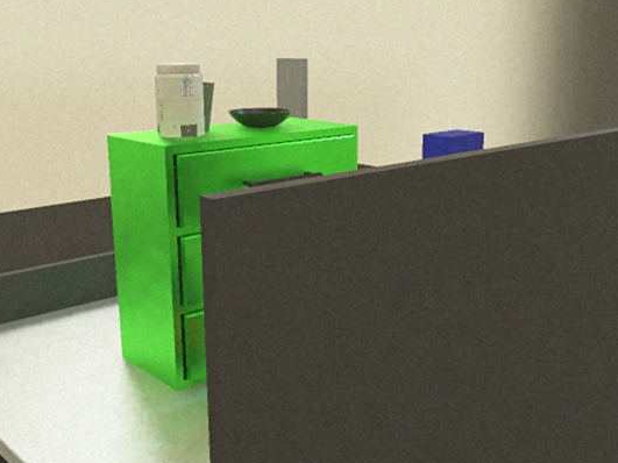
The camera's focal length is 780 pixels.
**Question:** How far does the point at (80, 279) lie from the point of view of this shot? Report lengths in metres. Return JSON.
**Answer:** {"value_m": 1.7}

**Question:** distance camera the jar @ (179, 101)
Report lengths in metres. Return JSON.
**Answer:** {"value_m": 1.2}

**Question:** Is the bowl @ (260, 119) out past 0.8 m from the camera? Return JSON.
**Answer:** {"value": true}

